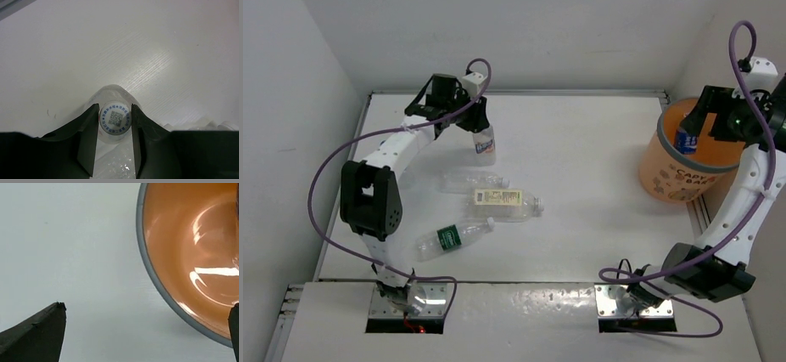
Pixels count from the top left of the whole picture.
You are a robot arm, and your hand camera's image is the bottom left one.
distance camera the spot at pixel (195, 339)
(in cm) 48.6
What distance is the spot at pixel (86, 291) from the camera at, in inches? 21.1
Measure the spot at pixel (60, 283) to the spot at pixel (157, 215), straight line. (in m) 0.284
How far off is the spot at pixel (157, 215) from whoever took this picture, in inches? 12.5
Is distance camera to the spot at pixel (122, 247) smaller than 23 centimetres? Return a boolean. False
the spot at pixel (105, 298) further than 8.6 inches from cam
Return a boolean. True
